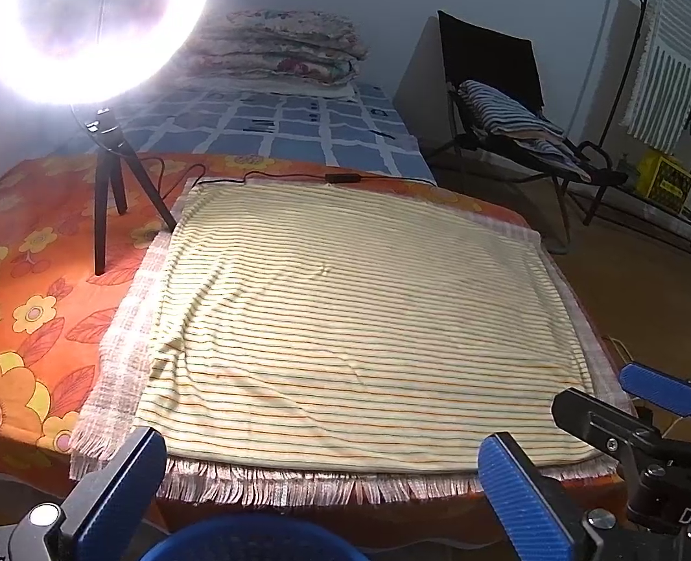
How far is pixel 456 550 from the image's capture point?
0.513 meters

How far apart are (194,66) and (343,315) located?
1270mm

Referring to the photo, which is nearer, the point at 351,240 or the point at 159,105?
the point at 351,240

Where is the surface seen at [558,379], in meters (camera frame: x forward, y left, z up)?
(0.441, -0.270, -0.117)

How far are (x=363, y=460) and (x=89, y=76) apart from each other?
49.8 cm

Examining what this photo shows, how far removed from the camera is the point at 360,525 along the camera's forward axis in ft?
1.122

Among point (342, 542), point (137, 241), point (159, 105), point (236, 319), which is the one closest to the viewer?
point (342, 542)

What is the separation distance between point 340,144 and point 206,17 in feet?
2.595

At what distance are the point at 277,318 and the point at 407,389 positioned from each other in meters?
0.158

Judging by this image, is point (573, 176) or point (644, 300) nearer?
point (573, 176)

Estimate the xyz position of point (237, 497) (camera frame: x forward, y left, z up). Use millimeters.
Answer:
(276, 85, -172)

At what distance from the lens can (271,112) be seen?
3.787 ft

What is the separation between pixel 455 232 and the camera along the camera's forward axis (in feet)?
2.157

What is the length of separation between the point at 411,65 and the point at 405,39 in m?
0.138

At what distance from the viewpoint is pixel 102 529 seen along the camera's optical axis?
0.066 meters

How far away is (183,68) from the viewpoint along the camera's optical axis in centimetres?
123.9

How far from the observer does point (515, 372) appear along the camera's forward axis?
436mm

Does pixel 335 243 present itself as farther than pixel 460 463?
Yes

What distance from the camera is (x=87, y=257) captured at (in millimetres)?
466

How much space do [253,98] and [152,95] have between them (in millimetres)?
376

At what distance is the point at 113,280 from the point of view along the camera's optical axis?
1.448 ft

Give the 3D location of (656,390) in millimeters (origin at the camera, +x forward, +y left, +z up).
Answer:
(175, -184, -57)

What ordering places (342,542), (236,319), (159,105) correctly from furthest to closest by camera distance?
(159,105) > (236,319) > (342,542)
